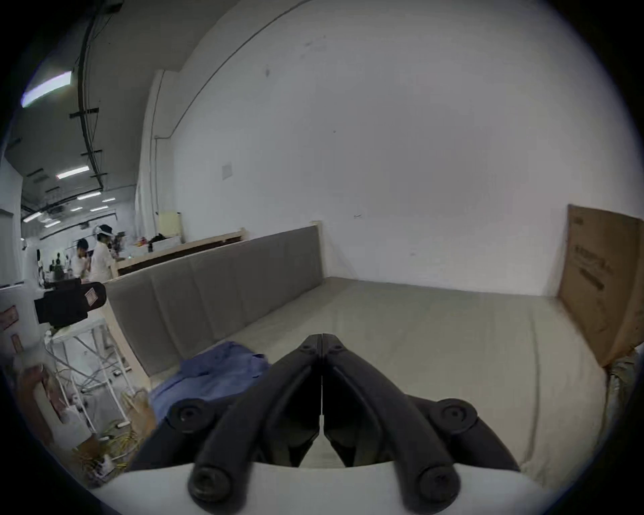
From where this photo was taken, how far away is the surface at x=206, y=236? 87.0 inches.
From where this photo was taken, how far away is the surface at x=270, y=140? 50.1 inches.
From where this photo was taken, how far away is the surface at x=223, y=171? 66.8 inches.
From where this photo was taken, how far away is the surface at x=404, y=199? 35.5 inches.
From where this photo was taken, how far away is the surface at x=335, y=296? 38.6 inches.
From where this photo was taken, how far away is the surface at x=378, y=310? 31.1 inches.
